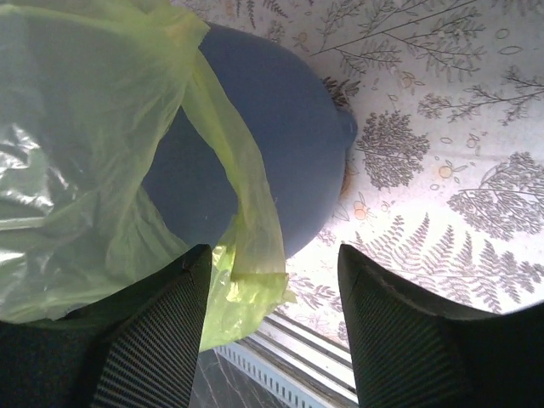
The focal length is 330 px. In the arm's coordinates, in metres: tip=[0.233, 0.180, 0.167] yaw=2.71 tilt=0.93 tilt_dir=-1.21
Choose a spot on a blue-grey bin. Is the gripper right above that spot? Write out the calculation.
Blue-grey bin: at (280, 127)
Where the gripper would land: (411, 191)
Gap right in the image ≈ -0.041 m
Gap up in the image ≈ 0.051 m
Image right, in the arm's axes = (cos(yaw), sin(yaw)) = (cos(2.71), sin(2.71)) = (-0.908, 0.418)
Image up, in the arm's axes = (-sin(yaw), cos(yaw)) = (-0.418, -0.908)
Move = gap right × image right + gap up × image up = -0.041 × (-0.908, 0.418) + 0.051 × (-0.418, -0.908) = (0.016, -0.063) m
Goal = tip + move = (0.233, 0.180) + (0.016, -0.063) = (0.249, 0.117) m
Distance to move = √(0.016² + (-0.063)²) = 0.065 m
Lined up (within 0.02 m)? 0.065 ≥ 0.02, so no
